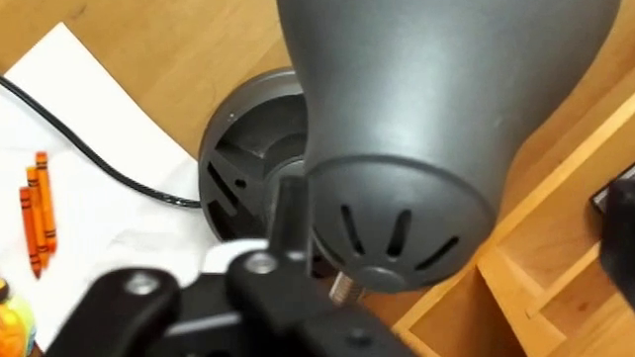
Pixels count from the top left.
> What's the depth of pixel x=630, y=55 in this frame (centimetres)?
About 59.3 centimetres from the camera.
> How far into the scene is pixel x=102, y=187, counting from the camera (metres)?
Estimated at 0.601 metres.
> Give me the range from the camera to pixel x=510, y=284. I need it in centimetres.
The depth is 42.8 centimetres.
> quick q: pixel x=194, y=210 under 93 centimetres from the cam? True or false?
true
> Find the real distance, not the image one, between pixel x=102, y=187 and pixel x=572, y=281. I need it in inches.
Around 15.0 inches.
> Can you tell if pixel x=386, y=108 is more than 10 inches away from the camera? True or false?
false
